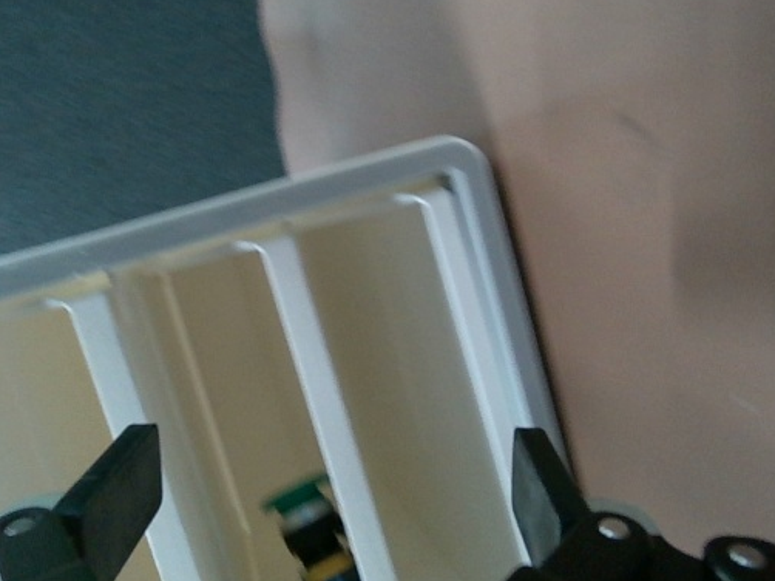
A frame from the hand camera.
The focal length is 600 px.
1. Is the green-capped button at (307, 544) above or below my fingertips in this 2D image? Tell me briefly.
In the 2D image, the green-capped button at (307, 544) is below the fingertips.
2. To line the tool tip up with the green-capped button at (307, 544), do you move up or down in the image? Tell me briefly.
Down, in its own frame.
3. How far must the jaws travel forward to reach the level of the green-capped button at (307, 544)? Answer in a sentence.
It's 12.0 cm.
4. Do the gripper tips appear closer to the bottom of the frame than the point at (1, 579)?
No.
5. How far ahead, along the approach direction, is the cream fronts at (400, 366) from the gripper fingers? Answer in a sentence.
It's 10.7 cm.
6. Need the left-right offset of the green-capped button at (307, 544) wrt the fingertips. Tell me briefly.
2.2 cm left or so.
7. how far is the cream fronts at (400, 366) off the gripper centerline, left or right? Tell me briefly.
Close to 2.2 cm right.
